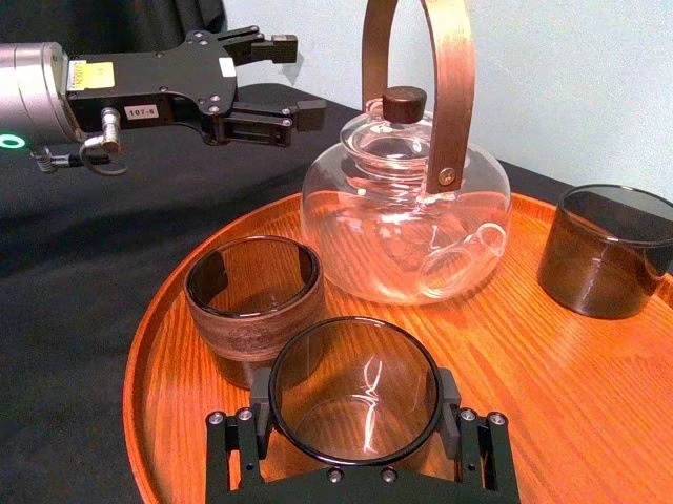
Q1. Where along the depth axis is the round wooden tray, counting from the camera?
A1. about 8.2 inches

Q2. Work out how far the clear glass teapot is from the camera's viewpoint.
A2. about 9.2 inches

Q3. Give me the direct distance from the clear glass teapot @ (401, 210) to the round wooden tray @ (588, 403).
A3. about 5.5 inches

